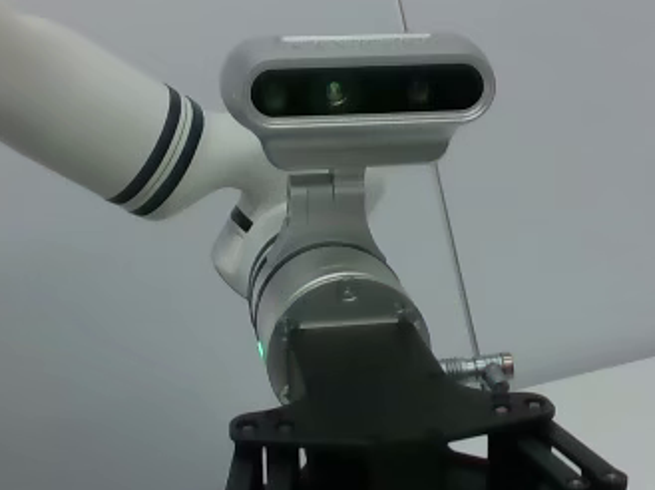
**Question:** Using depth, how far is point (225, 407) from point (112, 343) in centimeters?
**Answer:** 9.1

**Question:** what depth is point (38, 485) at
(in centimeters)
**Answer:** 85.5

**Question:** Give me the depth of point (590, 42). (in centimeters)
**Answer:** 81.0

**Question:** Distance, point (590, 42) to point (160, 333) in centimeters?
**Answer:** 35.2

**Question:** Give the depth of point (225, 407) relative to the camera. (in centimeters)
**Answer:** 84.8

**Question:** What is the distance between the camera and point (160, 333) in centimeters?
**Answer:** 83.8

